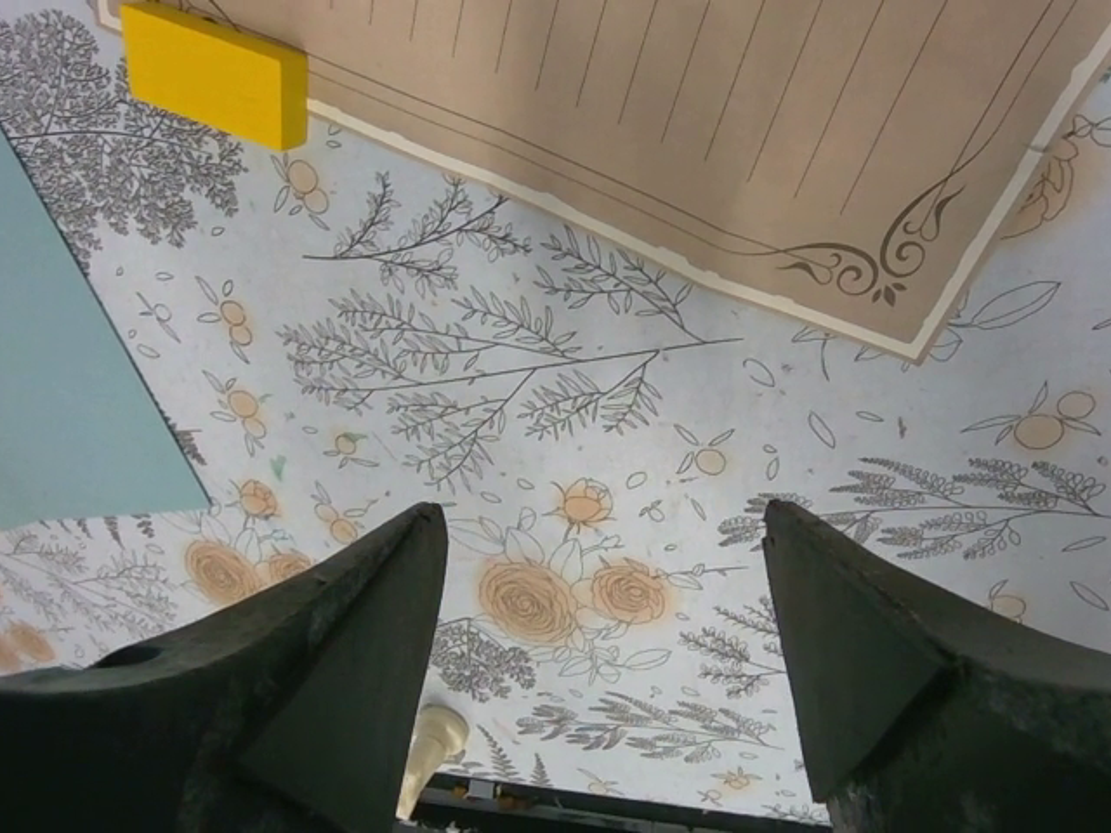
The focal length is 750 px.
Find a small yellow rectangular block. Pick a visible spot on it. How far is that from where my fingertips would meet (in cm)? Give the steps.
Where the fingertips would meet: at (603, 517), depth ≈ 14.9 cm
Small yellow rectangular block: at (214, 73), depth ≈ 20.2 cm
Ahead = object depth − fingertip depth = 20.2 − 14.9 = 5.3 cm
Right of the fingertips ≈ -10.6 cm
Down from the fingertips ≈ -11.4 cm
Distance = √(ahead² + right² + down²) = √(5.3² + (-10.6)² + (-11.4)²) = 16.4 cm
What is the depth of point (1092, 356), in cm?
18.5
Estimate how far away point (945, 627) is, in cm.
8.3
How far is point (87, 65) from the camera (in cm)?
22.6
